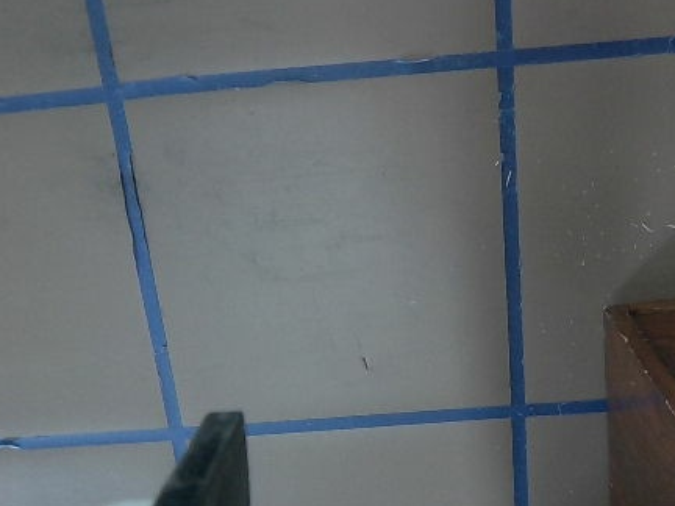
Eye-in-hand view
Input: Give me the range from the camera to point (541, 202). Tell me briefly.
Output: From the viewpoint of this photo, point (541, 202) is 17.6 in away.
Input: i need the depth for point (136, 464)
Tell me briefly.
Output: Along the camera's viewing axis, point (136, 464) is 21.1 in out.
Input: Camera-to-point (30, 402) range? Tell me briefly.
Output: In this image, the depth of point (30, 402) is roughly 20.8 in.
